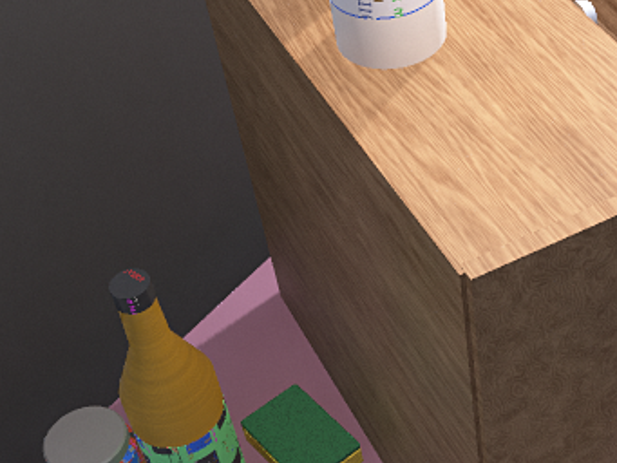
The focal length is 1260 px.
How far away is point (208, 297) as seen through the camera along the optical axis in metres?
1.454

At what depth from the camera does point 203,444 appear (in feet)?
3.369

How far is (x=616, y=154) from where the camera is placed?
0.748 m

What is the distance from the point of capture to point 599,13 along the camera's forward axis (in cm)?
112.3

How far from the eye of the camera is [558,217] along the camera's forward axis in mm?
717

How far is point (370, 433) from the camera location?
115.6cm

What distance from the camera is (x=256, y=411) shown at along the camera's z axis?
118.7cm

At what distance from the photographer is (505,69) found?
0.823 m

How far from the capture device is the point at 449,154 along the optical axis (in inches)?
30.35
